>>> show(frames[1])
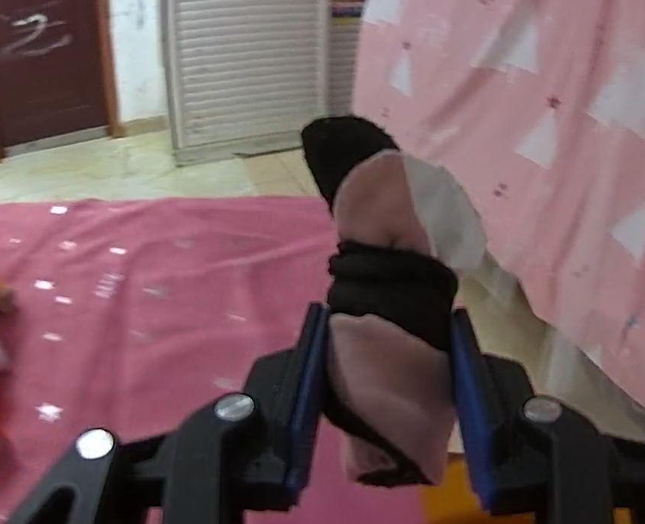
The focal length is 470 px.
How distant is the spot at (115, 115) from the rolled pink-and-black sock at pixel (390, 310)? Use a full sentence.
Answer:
The vector from the rolled pink-and-black sock at pixel (390, 310) to the spot at (115, 115) has a length of 277.5 centimeters.
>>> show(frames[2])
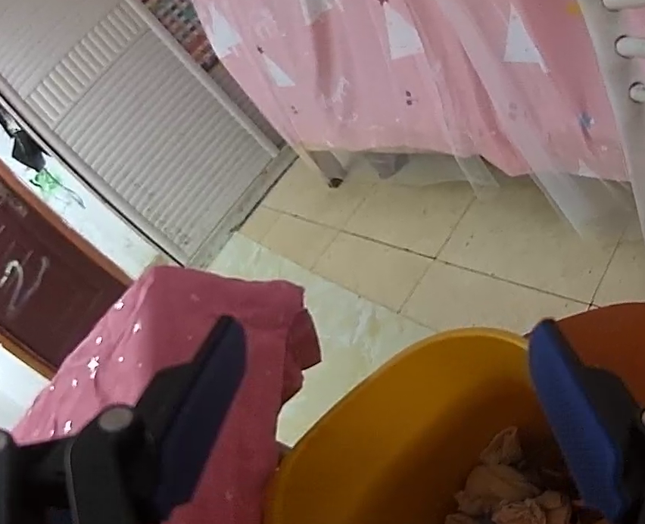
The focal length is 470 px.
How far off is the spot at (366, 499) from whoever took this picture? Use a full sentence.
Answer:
The distance from the camera to the spot at (366, 499) is 34.4 centimeters.
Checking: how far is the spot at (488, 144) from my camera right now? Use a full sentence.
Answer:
The estimated depth of the spot at (488, 144) from the camera is 94.9 centimeters.
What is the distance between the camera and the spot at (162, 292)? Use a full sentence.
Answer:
The estimated depth of the spot at (162, 292) from the camera is 37.9 centimeters.
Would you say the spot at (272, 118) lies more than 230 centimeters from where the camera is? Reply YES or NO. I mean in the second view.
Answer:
NO
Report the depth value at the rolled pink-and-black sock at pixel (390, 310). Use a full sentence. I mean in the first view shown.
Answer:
Looking through the camera, the rolled pink-and-black sock at pixel (390, 310) is about 11.3 centimeters away.
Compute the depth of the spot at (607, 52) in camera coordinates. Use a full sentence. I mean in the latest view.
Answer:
Measured from the camera, the spot at (607, 52) is 24.7 centimeters away.
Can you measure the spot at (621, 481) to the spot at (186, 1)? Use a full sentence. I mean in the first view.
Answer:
The straight-line distance between the spot at (621, 481) and the spot at (186, 1) is 213.1 centimeters.
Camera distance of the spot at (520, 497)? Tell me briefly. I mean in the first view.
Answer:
The spot at (520, 497) sits 6.7 centimeters from the camera.
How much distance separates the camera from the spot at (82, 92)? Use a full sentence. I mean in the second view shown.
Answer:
Relative to the camera, the spot at (82, 92) sits at a depth of 184.3 centimeters.
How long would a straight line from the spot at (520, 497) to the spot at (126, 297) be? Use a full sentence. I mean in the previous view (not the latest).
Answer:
The spot at (520, 497) and the spot at (126, 297) sit about 24.9 centimeters from each other.
